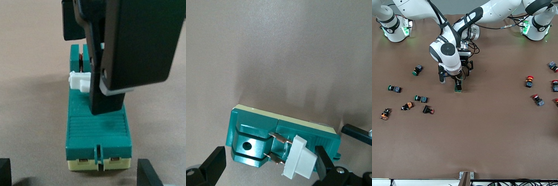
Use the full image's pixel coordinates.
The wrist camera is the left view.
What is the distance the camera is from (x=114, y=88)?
107 millimetres

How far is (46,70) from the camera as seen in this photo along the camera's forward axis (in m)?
0.25

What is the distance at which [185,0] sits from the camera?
0.289ft

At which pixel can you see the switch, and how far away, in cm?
(98, 131), 14.6 cm

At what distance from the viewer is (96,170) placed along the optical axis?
0.16m

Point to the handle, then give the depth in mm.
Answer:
[78, 81], 155 mm

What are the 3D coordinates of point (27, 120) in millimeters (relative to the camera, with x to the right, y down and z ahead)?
(-60, 25, 195)

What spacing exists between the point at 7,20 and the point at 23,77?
0.582 feet

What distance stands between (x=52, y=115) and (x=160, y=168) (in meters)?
0.10

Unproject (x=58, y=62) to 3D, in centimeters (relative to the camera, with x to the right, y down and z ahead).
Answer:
(-4.2, -3.7, 26.3)

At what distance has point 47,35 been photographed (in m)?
0.32

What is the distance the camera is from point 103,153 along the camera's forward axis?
14.2 centimetres

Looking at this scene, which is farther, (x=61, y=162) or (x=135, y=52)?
(x=61, y=162)

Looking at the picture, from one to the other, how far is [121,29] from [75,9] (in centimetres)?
3.7

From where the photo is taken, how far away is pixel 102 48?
11.7 centimetres

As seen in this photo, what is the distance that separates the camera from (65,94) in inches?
8.64

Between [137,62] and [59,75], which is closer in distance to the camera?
[137,62]

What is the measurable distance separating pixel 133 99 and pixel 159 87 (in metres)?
0.03

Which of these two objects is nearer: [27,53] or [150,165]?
[150,165]
